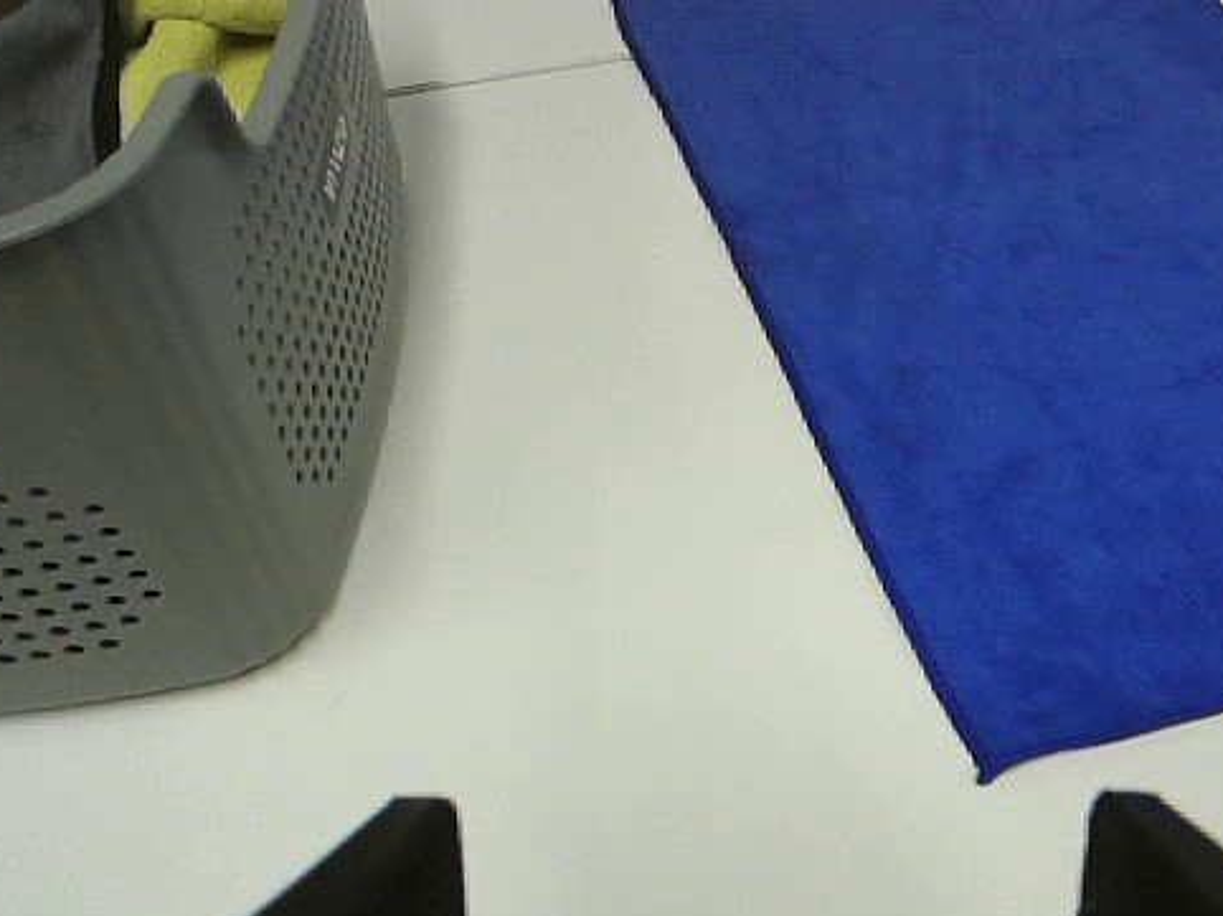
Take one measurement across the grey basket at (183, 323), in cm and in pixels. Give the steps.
True size ≈ 19.9 cm
Opposite edges: (182, 77), (182, 683)
Size in the image = 683 - 77 = 606 px
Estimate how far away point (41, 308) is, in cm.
31.3
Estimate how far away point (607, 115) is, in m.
0.669
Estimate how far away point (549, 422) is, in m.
0.525
